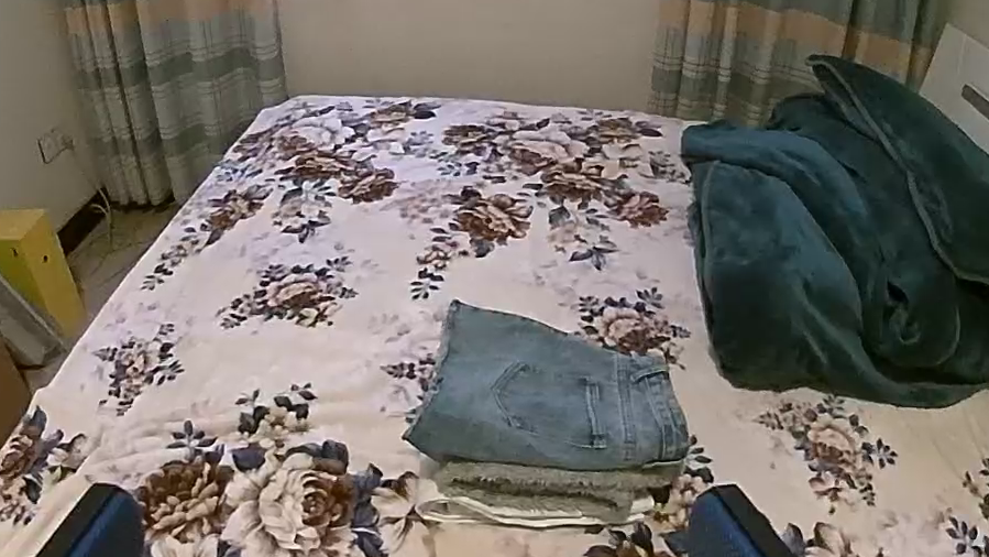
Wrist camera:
Which is further off, the dark green blanket or the jeans?
1: the jeans 2: the dark green blanket
Answer: 2
Longest visible extent of the jeans?
1: 31.3 cm 2: 49.4 cm 3: 19.8 cm 4: 78.0 cm
Answer: 1
